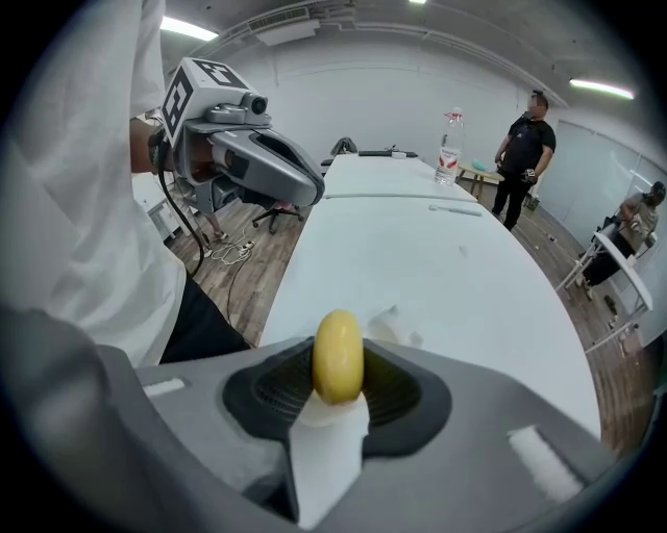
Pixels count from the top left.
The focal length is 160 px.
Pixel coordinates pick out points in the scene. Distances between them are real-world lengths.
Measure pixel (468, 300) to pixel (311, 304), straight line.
Around 24.1 centimeters, point to point.
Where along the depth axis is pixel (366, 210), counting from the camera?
The depth is 40.2 centimeters.
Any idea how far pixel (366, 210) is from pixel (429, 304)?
Roughly 28.9 centimeters in a straight line.
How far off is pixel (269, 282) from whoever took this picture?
123.5 centimeters or so.
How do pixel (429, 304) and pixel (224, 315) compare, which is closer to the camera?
It's pixel (429, 304).
